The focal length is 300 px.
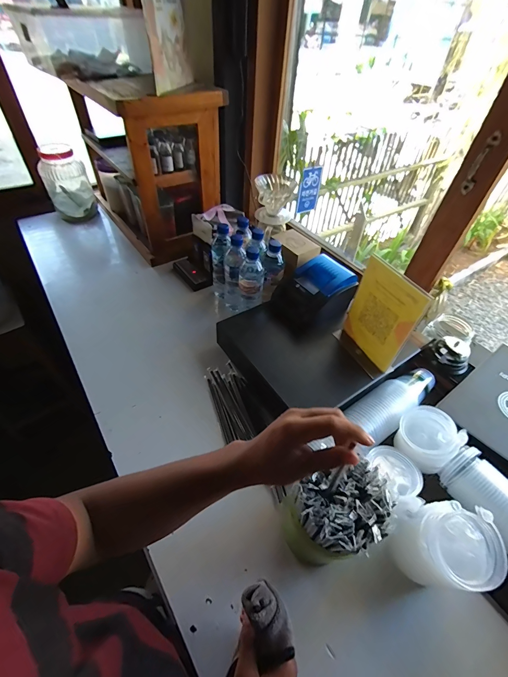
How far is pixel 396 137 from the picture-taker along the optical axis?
222.5 centimetres

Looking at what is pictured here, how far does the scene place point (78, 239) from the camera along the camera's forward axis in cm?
112.5

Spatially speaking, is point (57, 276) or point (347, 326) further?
point (57, 276)

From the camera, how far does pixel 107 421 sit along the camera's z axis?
636 mm

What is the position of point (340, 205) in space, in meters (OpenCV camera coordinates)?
(0.680, -1.043, 2.365)

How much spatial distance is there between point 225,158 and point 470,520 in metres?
1.095

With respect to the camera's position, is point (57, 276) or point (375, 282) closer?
point (375, 282)

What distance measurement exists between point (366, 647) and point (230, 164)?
123.1 cm

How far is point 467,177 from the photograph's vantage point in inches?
23.07

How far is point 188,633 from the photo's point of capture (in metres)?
0.434

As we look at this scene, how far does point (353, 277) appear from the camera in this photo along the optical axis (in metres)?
0.715

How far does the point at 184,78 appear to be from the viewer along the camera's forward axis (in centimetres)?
79.8

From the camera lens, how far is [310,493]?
14.98 inches

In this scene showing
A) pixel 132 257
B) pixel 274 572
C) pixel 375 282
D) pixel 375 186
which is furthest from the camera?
pixel 375 186

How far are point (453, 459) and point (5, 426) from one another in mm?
1599

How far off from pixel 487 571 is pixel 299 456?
1.132 ft

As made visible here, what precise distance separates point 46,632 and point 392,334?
2.047 feet

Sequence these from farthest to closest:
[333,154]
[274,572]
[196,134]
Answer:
[333,154] > [196,134] > [274,572]

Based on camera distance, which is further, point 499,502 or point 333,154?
point 333,154

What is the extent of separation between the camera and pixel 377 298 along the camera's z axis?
1.982 feet

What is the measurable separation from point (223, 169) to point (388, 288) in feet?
2.444

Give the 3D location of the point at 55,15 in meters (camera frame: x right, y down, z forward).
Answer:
(-0.479, -0.780, 0.730)

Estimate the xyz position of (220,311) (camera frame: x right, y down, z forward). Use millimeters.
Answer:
(-102, -82, 926)
